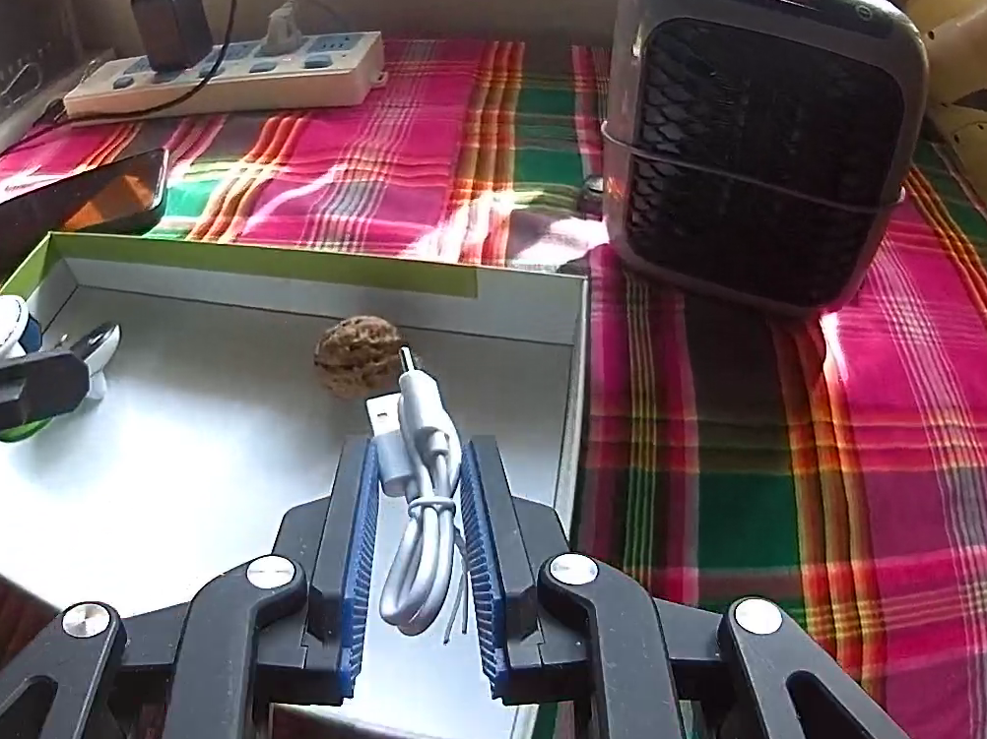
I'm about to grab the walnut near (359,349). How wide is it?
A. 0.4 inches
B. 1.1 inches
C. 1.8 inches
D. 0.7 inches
B
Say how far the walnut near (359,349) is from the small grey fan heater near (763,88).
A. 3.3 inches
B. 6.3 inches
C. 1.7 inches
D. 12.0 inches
B
